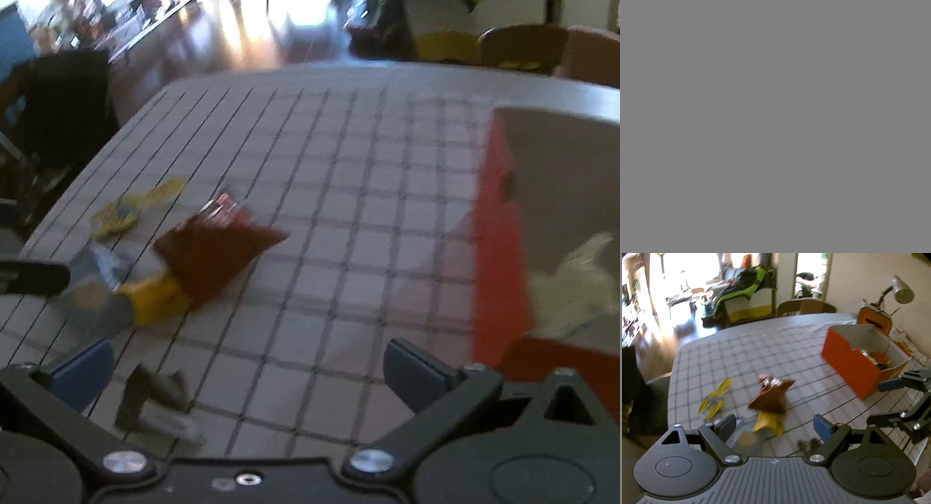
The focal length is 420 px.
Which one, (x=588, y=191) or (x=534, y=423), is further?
(x=588, y=191)

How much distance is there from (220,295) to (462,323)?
0.192 metres

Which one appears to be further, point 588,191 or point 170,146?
point 170,146

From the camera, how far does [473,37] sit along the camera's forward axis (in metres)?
1.630

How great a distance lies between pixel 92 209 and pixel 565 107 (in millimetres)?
624

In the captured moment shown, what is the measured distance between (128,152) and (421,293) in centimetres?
40.6

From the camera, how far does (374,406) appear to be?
0.262 meters

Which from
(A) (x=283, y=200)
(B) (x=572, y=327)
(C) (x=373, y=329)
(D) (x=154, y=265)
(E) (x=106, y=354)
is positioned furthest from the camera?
(A) (x=283, y=200)

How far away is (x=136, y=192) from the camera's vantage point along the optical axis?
0.441 m

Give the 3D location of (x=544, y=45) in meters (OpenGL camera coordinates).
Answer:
(0.455, 0.377, -0.628)

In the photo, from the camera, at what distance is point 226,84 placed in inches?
23.42

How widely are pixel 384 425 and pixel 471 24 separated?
1.839 meters

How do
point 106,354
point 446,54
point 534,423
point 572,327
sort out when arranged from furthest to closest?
point 446,54
point 572,327
point 106,354
point 534,423

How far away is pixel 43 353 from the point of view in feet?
1.003

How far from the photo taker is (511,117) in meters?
0.291

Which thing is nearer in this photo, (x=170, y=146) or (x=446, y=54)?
(x=170, y=146)

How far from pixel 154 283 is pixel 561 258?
13.40 inches

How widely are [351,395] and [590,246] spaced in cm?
19.2

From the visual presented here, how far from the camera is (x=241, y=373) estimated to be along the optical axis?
0.942 ft

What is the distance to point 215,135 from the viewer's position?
0.499 m

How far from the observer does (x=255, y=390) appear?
278 mm

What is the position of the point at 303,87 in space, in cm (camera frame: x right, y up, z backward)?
(-0.4, 23.1, -55.9)

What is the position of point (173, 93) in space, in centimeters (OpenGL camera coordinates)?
(-21.0, 25.2, -60.1)
